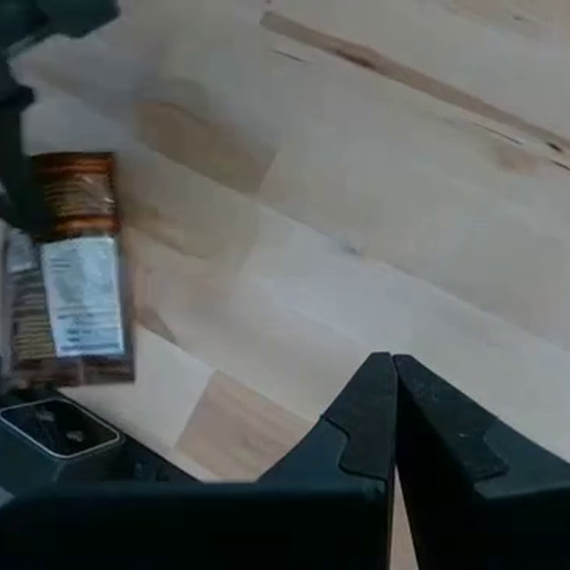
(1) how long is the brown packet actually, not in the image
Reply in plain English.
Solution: Looks like 12.5 cm.
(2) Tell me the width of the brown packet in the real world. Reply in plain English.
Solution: I'd put it at 6.8 cm.
